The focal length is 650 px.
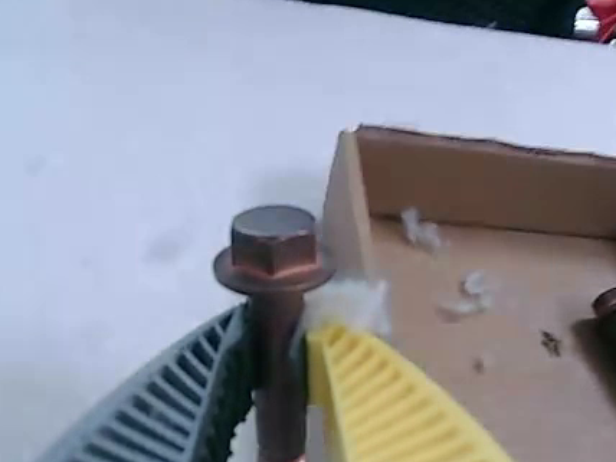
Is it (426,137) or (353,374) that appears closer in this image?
(353,374)

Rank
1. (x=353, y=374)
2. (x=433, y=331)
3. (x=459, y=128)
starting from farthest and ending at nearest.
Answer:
(x=459, y=128) > (x=433, y=331) > (x=353, y=374)

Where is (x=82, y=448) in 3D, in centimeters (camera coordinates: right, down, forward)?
(-3.2, 3.1, 9.3)

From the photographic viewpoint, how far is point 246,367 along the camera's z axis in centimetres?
12.5

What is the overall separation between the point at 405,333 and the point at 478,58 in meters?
0.263

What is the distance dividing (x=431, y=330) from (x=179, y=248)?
11.2cm

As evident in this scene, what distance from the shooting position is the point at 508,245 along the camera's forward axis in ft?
1.018

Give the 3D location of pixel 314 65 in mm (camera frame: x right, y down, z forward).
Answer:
(4, -107, 415)

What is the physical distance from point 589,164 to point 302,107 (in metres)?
0.163

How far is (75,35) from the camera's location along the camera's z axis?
1.302 ft

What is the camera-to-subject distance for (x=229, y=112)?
1.201 ft

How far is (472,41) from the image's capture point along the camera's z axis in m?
0.469

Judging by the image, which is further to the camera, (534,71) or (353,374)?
(534,71)

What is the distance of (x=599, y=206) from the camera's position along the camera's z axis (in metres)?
0.306

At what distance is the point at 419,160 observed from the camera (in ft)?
0.946

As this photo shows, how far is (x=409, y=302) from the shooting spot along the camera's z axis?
0.902 feet

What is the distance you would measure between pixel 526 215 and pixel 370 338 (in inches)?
8.32

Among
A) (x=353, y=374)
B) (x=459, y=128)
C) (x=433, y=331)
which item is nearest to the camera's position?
(x=353, y=374)

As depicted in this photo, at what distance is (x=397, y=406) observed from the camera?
105 mm

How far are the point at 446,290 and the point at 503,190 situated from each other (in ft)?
0.183

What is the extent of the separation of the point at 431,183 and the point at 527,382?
0.309ft

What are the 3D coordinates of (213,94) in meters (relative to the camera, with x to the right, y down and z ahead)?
(-0.055, -0.080, 0.376)

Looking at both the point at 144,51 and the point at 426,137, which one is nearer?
the point at 426,137
